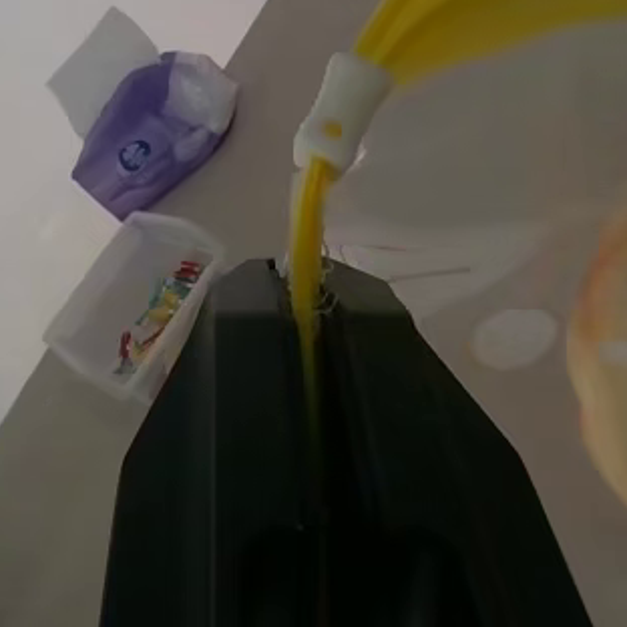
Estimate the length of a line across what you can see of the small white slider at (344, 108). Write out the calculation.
Real span ≈ 1.1 cm
Edge pixels: (323, 157), (366, 61)
Span in the image = √((366 − 323)² + (157 − 61)²) = 105 px
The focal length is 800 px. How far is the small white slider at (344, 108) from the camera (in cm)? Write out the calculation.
Distance = focal length × real span ÷ span in the image = 800 × 1.1 ÷ 105 = 8.4 cm
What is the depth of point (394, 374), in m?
0.069
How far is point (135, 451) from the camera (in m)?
0.067
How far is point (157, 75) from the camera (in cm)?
62.5
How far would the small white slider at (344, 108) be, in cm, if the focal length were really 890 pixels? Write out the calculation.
Distance = focal length × real span ÷ span in the image = 890 × 1.1 ÷ 105 = 9.3 cm
